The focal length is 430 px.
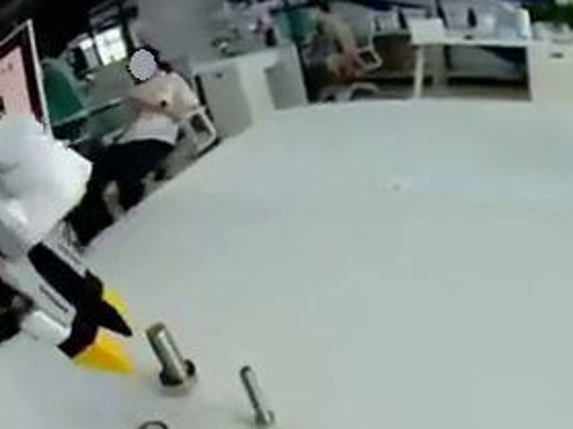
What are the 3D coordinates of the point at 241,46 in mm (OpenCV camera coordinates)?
(-469, -2014, 4880)

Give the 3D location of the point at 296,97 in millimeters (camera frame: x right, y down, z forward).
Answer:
(120, -1159, 4200)

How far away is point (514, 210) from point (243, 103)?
3.297 m

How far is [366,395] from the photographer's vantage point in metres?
0.315

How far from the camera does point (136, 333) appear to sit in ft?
1.475

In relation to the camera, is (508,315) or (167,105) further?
(167,105)

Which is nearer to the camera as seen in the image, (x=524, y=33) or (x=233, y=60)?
(x=524, y=33)

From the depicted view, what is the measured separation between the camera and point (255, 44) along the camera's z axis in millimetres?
4753

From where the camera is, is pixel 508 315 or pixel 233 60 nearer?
pixel 508 315

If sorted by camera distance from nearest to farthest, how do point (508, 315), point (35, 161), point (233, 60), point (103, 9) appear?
point (35, 161) < point (508, 315) < point (233, 60) < point (103, 9)

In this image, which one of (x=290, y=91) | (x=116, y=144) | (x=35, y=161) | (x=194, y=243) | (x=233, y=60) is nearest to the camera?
(x=35, y=161)

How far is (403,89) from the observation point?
4695mm

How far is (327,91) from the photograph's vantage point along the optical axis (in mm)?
4454

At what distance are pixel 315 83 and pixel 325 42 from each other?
0.494m

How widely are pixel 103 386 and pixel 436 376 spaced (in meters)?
0.314

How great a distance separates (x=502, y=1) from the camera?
420.8cm

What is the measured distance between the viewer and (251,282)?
495 mm

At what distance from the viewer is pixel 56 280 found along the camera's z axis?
0.295m

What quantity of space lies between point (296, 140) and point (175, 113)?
184.6cm

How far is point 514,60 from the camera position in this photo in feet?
13.870

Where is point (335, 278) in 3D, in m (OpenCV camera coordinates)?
(0.054, 0.068, 0.467)

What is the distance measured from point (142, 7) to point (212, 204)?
18.118 feet

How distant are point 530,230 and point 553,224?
0.041m
